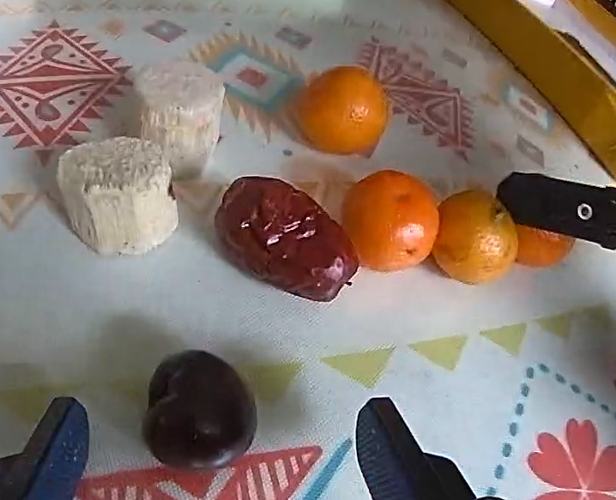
Point column 530, row 176 sits 7.2 inches from the camera.
Point column 60, row 486 and point column 138, row 28 sit about 9.1 inches from each other.
Between point column 244, row 45 and point column 564, row 305, the one that comes first in depth is point column 564, row 305.
Between point column 539, row 182 and point column 138, row 28, the greater distance from the camera belongs to point column 138, row 28.
Point column 102, row 89 appears at a camera distance of 8.0 inches.
The z-distance from the camera to point column 60, row 486 is 3.2 inches.
The estimated distance from point column 564, row 305 to point column 244, row 45 is 7.7 inches.
